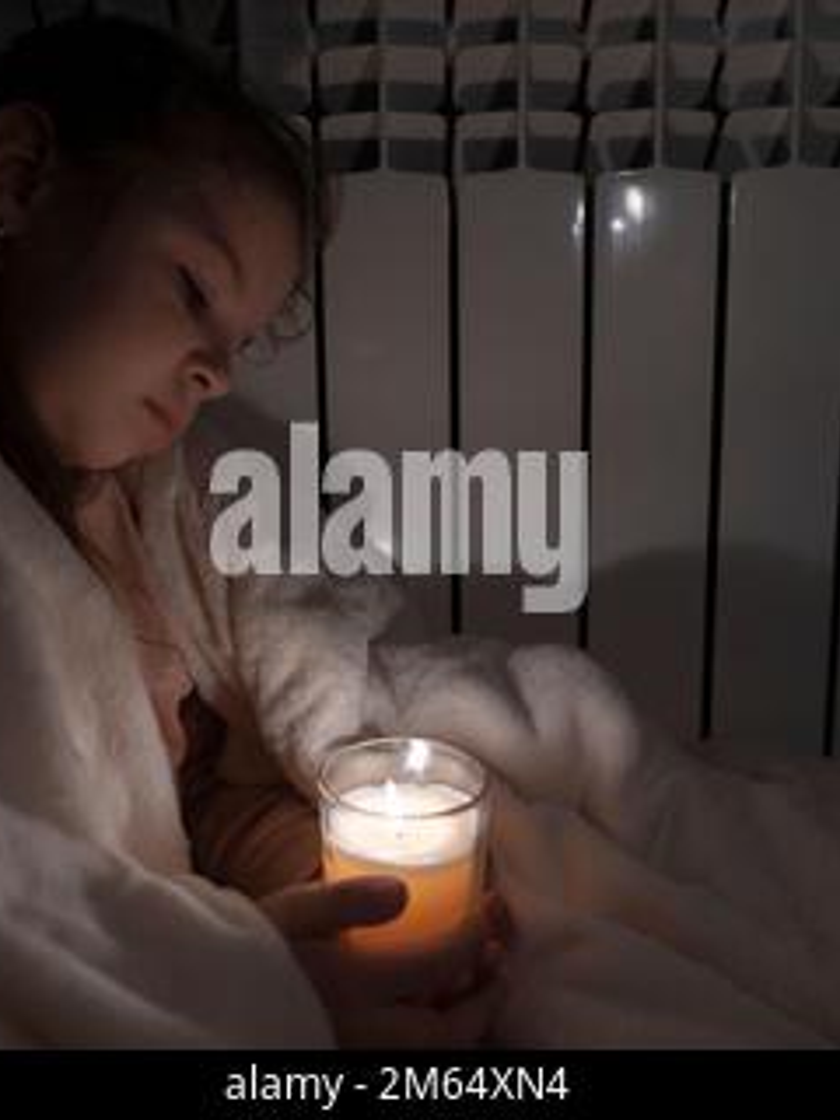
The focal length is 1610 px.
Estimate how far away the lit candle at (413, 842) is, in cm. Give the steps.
Opposite edges: (402, 736), (402, 959)
Physical size ~ 12.4 cm
Size in pixels = 959 - 736 = 223 px
Distance = focal length * physical size / size in pixels = 1610 * 12.4 / 223 = 89.5 cm
